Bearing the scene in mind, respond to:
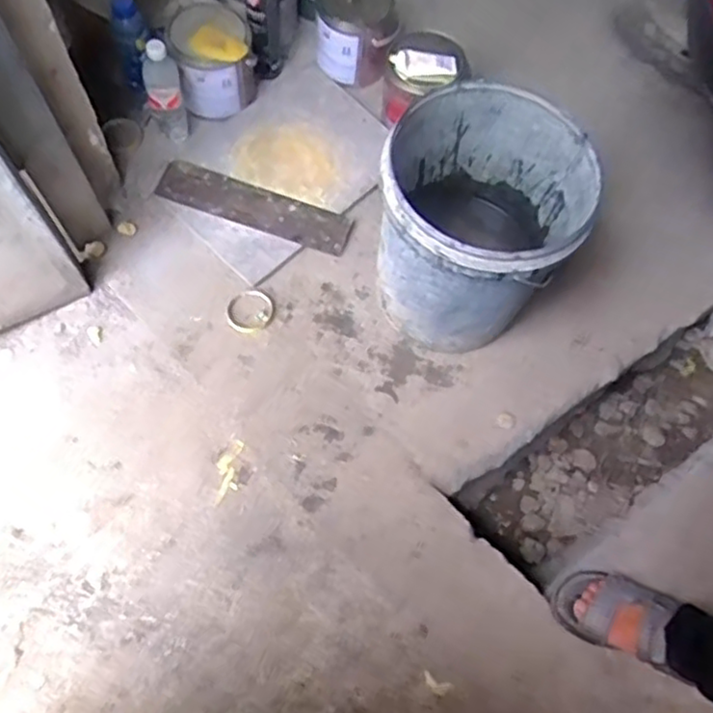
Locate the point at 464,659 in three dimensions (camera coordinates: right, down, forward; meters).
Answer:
(0.163, 0.455, 1.068)

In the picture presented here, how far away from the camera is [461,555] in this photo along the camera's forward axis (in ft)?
3.684

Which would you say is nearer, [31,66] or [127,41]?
[31,66]

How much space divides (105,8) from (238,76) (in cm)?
26.2

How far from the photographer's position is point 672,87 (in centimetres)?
162.1

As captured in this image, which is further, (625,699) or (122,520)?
(122,520)

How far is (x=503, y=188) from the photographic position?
1.188 m

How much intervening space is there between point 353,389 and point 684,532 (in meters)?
0.607

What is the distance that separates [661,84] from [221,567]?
1.445 m

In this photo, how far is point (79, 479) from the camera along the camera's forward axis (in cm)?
119.0

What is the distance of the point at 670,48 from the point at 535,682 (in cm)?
143.5

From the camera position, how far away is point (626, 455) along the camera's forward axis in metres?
1.425

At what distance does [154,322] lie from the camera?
1266 millimetres

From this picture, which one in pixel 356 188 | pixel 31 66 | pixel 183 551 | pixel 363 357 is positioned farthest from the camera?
pixel 356 188

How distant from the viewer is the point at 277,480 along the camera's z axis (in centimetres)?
116.1

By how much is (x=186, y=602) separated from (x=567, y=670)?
592 millimetres

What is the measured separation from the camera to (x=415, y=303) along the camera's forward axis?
3.735ft

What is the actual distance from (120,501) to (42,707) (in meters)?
0.320

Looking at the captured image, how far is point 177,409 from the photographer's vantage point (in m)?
1.210

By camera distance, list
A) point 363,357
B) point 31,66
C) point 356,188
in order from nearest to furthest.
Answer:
point 31,66, point 363,357, point 356,188

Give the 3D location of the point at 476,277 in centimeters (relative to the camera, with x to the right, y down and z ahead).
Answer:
(16.3, -10.8, 95.5)

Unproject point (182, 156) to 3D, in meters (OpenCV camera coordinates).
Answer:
(-0.339, -0.391, 1.373)
